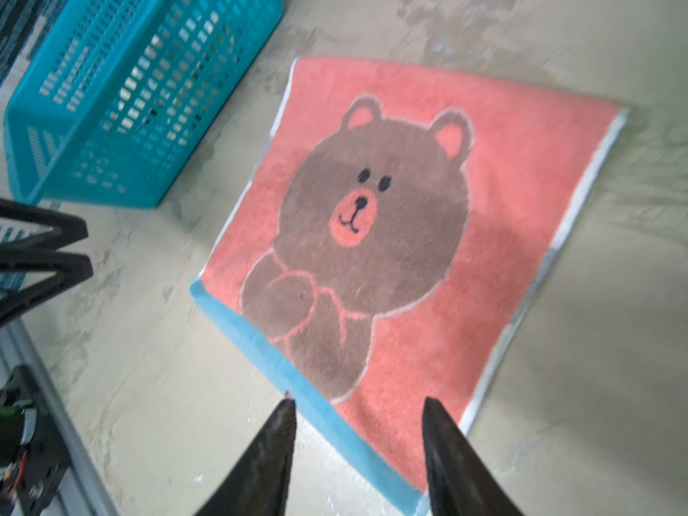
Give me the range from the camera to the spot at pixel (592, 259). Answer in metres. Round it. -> 0.15
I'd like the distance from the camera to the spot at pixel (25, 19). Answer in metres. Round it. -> 0.48
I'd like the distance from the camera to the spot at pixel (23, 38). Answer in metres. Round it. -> 0.48
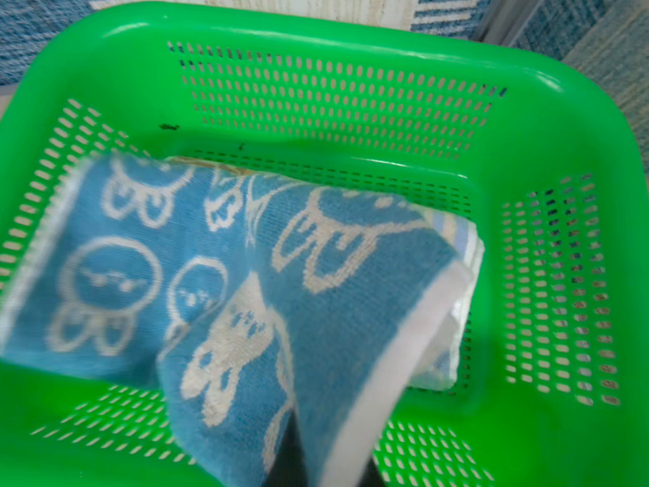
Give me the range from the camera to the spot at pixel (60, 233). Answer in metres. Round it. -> 0.15
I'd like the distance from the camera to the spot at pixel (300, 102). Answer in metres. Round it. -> 0.22
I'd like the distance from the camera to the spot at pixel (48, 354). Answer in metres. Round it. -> 0.15
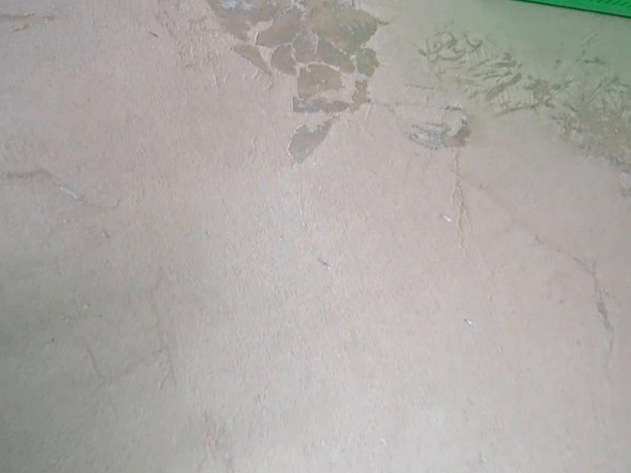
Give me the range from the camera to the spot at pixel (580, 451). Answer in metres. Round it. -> 0.26
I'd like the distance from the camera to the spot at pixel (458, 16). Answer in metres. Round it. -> 0.35
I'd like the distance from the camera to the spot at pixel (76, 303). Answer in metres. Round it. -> 0.20
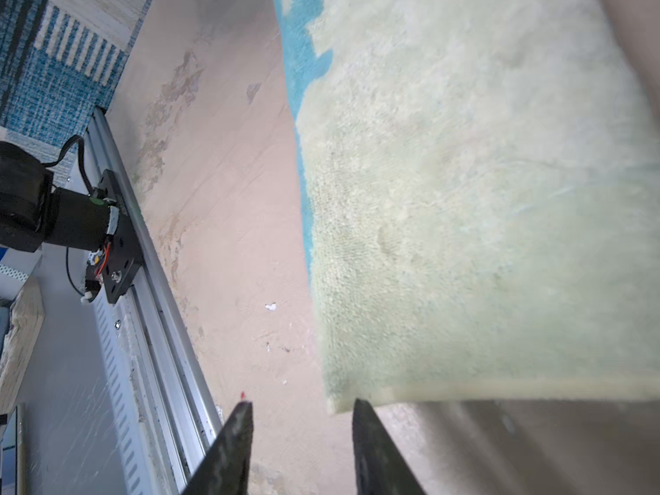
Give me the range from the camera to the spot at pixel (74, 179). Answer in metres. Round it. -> 0.51
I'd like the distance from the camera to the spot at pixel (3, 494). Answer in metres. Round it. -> 0.40
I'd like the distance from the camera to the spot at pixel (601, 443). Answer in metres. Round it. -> 0.10
